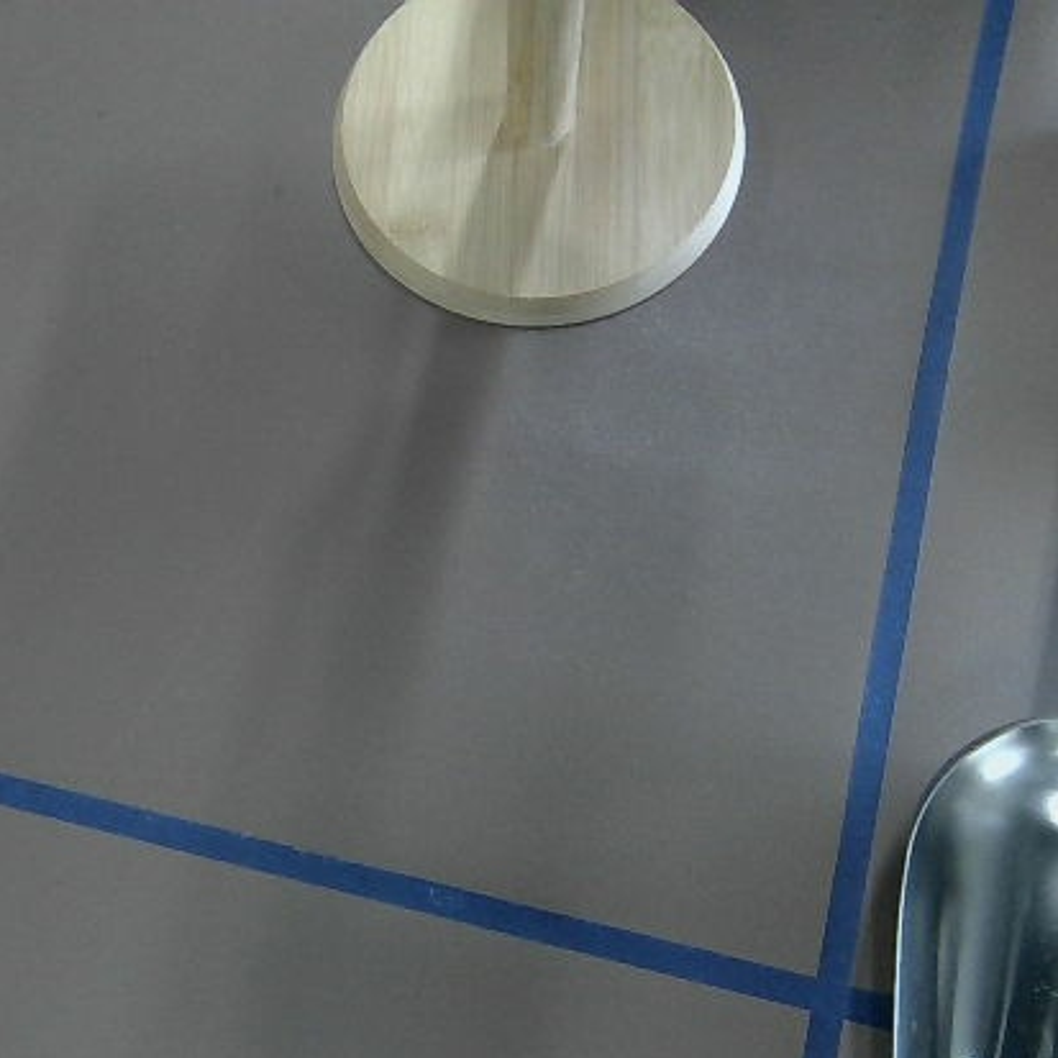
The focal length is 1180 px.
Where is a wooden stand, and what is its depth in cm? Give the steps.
Pixel: (539, 152)
Edges: (334, 162), (741, 162)
Size in the image = 741 − 334 = 407 px
True size ≈ 14.8 cm
Depth = focal length × true size ÷ size in the image = 1180 × 14.8 ÷ 407 = 42.9 cm
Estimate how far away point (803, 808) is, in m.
0.379
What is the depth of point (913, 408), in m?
0.411
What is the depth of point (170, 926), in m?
0.378
